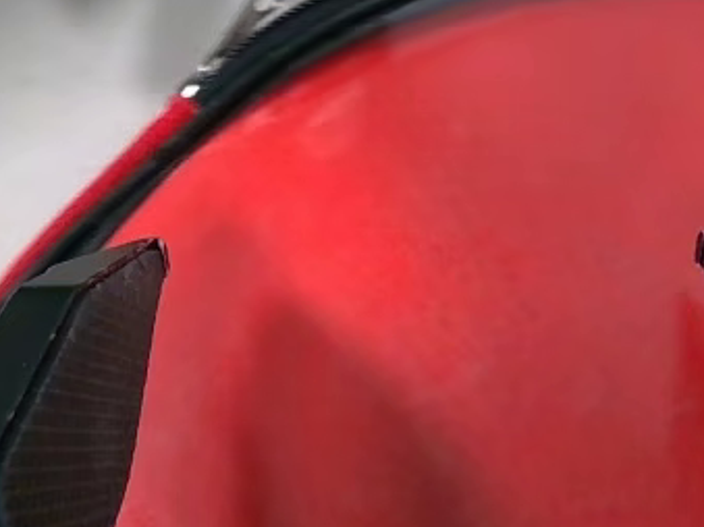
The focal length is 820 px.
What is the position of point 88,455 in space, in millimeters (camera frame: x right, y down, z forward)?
(-25, 18, 78)

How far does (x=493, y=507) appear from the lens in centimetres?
10.7

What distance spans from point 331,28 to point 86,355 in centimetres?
8.8

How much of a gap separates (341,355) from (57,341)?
0.169 ft

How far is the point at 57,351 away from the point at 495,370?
0.203 ft

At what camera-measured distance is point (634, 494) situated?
0.345 feet

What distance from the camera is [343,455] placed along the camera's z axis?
112mm

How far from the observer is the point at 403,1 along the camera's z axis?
14.5 centimetres

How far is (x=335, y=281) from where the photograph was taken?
120 mm

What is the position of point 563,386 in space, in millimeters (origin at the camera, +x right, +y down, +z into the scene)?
(28, 16, 111)

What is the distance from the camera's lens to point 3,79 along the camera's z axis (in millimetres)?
185

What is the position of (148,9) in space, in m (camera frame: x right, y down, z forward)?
(-0.047, -0.059, 0.185)

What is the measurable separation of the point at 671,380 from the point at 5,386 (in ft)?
0.268

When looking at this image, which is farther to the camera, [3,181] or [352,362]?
[3,181]

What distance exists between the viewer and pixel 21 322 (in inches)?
2.92

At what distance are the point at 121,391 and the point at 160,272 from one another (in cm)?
2.1

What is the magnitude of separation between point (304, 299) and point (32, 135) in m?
0.092

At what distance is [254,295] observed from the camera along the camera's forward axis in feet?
0.403

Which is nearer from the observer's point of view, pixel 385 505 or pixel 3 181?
pixel 385 505

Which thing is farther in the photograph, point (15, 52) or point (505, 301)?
point (15, 52)

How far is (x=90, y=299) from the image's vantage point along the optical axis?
78 mm
